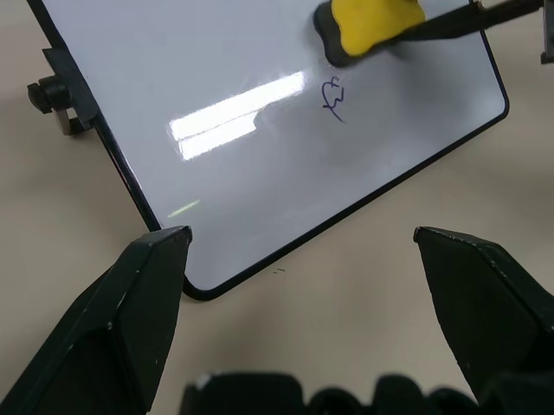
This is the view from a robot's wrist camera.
1. For this image, is the camera closer to the point at (x=152, y=43) or not, when compared with the squiggle at (x=333, y=99)? Answer yes or no.
yes
2. Distance, the squiggle at (x=333, y=99) to the point at (x=152, y=45)? Reply in plain English.
approx 10.0 centimetres
3. Let me know the depth of the point at (x=488, y=295). Reply in plain English.
That's 7.1 centimetres.
